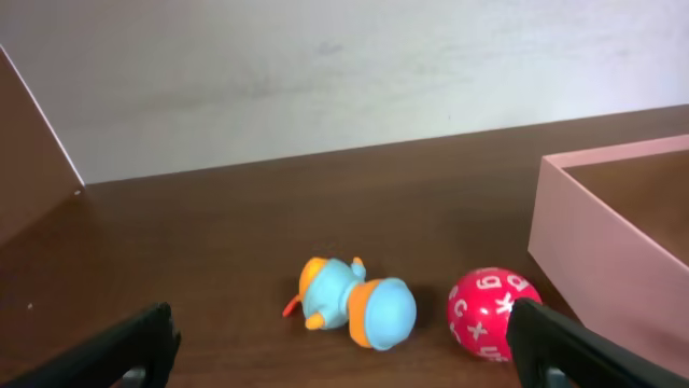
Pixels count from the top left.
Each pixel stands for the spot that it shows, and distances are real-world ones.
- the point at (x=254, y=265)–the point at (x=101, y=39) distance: 46.0 centimetres
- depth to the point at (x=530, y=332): 8.5 centimetres
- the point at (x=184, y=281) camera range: 38.0 centimetres
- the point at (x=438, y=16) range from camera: 52.2 centimetres
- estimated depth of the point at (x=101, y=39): 54.6 centimetres
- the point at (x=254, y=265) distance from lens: 38.5 centimetres
